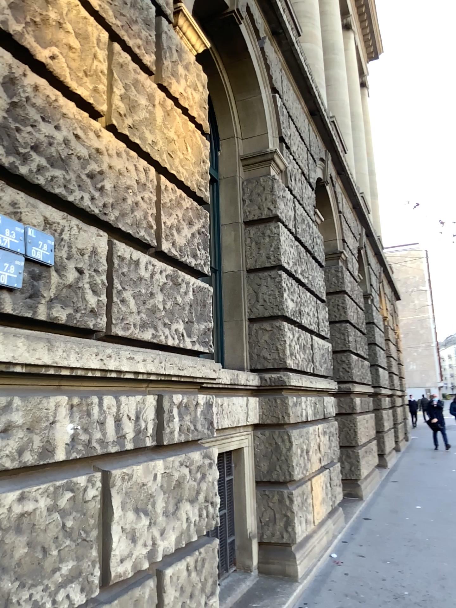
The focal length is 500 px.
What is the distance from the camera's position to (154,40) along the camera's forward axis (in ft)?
9.51

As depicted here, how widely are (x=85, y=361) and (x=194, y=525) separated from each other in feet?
4.22

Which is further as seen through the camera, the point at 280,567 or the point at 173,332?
the point at 280,567

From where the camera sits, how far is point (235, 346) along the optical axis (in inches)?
194

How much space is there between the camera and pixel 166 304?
273 centimetres

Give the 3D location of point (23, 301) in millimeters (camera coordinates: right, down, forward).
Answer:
(-698, 14, 1733)

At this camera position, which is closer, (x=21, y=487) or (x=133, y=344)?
(x=21, y=487)

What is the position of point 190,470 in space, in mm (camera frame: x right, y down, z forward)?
(-201, 937, 2740)

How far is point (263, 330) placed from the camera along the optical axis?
487cm

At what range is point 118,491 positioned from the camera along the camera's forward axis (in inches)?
83.9

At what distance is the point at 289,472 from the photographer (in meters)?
4.94

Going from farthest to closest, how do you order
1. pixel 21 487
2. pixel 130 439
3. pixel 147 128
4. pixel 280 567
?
1. pixel 280 567
2. pixel 147 128
3. pixel 130 439
4. pixel 21 487

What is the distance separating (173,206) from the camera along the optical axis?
2.93 m

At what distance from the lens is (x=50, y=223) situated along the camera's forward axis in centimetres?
191

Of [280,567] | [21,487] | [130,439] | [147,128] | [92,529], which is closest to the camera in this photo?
[21,487]

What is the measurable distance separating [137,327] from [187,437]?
0.74 metres

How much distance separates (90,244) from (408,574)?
13.8 ft

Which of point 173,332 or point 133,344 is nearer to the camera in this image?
point 133,344

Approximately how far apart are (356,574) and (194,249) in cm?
350

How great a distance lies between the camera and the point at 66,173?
2055 millimetres

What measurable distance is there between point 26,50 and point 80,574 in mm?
1978

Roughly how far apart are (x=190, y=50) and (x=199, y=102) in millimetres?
331

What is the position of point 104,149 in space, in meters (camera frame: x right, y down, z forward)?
(-0.57, -0.68, 2.34)
